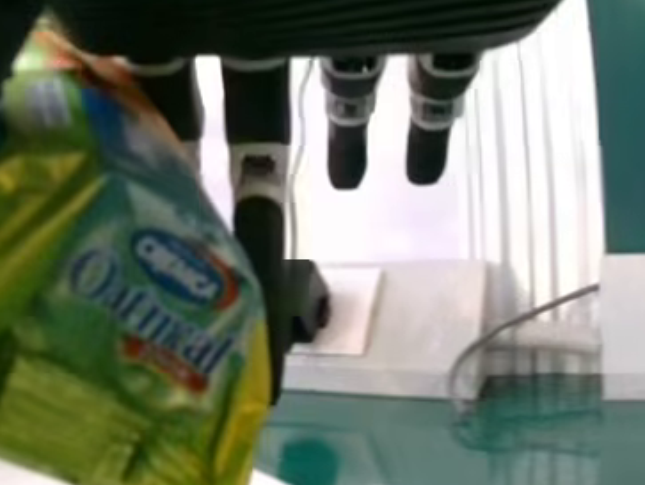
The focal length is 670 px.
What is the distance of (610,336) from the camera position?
0.455 meters

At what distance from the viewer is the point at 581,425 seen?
386 mm

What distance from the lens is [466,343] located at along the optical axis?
488 millimetres

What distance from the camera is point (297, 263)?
0.517m

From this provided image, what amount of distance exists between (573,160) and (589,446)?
0.268 metres

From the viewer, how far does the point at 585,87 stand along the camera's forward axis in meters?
0.527

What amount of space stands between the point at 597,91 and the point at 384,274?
0.235m

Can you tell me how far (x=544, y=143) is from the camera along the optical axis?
543 mm

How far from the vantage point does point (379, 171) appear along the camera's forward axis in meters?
0.598

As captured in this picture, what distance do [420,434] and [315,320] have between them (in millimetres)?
146

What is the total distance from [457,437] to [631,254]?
0.783 feet

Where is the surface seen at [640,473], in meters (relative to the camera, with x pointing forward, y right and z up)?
(0.296, 0.155, -0.112)

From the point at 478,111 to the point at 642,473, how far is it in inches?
13.88

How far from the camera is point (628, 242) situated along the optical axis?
0.516 metres

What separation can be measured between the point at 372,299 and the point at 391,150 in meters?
0.142

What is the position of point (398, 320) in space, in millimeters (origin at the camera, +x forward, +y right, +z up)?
(520, 60, -61)

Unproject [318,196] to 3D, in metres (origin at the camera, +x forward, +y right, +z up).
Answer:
(0.617, -0.003, 0.043)

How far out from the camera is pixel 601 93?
52.2 cm
